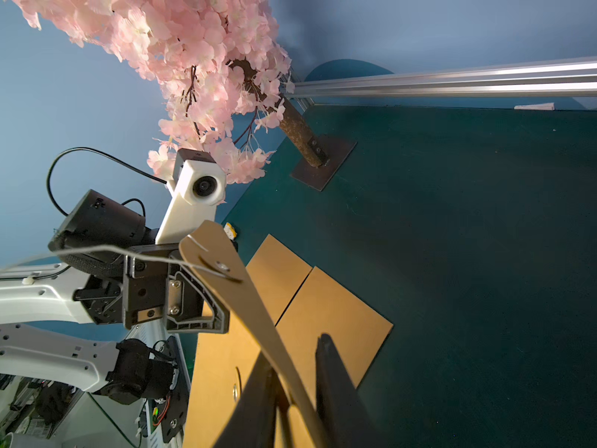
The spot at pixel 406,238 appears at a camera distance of 41.5 centimetres.
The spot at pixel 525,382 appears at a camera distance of 26.8 centimetres.
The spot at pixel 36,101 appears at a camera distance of 51.1 centimetres.
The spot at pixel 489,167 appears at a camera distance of 38.9 centimetres.
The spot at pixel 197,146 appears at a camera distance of 32.3 centimetres.
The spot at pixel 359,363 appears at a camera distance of 36.6 centimetres.
